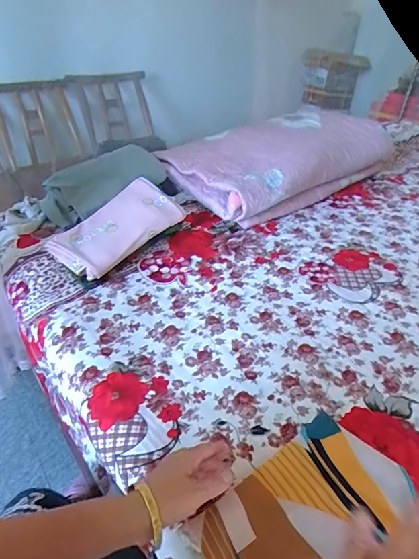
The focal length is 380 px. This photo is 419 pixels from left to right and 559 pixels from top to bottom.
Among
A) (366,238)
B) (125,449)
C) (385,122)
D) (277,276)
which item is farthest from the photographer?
(385,122)

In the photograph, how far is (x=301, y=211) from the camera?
1028mm

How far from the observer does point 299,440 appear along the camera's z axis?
476 mm

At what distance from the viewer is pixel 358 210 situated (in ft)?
3.50

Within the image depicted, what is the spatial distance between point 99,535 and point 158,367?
279 millimetres

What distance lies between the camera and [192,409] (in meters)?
0.53

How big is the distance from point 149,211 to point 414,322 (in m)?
0.58

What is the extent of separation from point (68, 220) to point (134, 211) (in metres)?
0.15

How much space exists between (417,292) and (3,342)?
91.8 centimetres

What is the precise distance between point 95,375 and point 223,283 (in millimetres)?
315

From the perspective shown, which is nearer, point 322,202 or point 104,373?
point 104,373

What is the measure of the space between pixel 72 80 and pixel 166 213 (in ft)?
4.26

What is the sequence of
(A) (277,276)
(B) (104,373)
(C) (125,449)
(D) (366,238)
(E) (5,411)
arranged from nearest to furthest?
(C) (125,449) → (B) (104,373) → (A) (277,276) → (D) (366,238) → (E) (5,411)

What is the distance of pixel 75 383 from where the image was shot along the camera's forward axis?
1.836 ft

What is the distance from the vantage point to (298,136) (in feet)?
3.39

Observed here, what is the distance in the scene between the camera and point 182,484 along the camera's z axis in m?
0.36

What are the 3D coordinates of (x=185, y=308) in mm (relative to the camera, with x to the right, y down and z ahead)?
(-44, 53, 692)

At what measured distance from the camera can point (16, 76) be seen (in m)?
1.97

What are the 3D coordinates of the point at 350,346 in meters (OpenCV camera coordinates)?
(0.239, 0.113, 0.643)

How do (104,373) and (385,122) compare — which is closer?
(104,373)

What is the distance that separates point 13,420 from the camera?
1.03 metres

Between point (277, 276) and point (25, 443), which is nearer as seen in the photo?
point (277, 276)

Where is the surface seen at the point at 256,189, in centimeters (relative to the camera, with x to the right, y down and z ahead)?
(11.5, -21.9, 91.7)
